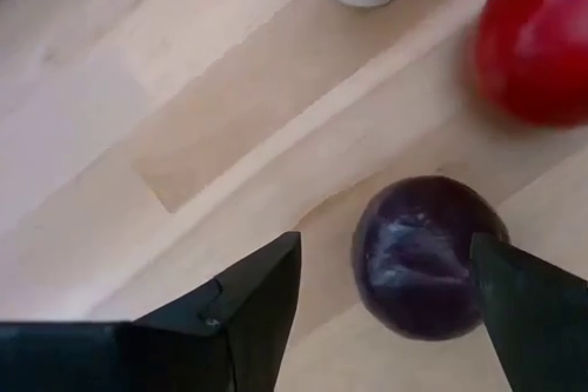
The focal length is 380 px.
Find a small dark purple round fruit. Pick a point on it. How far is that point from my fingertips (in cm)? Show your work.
Where the fingertips would meet: pixel (374, 250), depth ≈ 11.0 cm
Small dark purple round fruit: pixel (413, 257), depth ≈ 13.9 cm
Ahead = object depth − fingertip depth = 13.9 − 11.0 = 2.9 cm
Right of the fingertips ≈ 1.7 cm
Down from the fingertips ≈ 0.8 cm
Straight-line distance = √(ahead² + right² + down²) = √(2.9² + 1.7² + 0.8²) = 3.5 cm
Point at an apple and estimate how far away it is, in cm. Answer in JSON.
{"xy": [578, 39], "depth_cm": 12.7}
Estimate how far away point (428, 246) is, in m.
0.138
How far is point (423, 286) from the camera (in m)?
0.139
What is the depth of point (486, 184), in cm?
19.0
